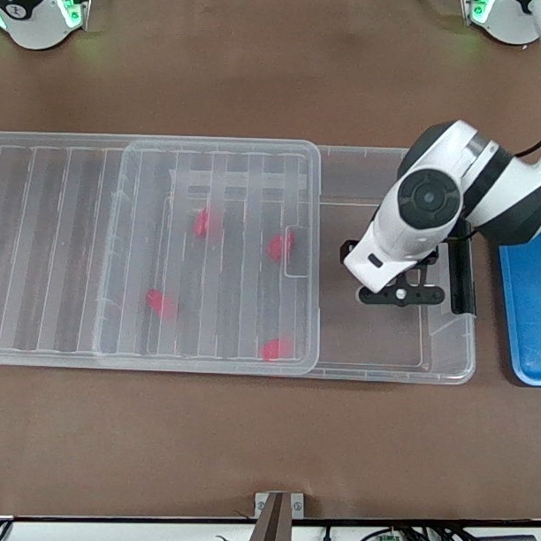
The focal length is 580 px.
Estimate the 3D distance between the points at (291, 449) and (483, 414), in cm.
34.1
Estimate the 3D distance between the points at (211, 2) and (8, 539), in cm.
113.4
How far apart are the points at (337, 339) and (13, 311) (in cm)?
54.7
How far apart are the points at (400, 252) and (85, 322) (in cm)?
48.8
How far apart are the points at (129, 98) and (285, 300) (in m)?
0.62
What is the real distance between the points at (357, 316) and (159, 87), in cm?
64.5
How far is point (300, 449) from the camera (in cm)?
100.0
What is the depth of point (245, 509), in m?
0.97
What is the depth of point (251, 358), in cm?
87.7
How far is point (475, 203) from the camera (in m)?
0.69
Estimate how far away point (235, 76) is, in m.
1.26
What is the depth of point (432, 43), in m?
1.30
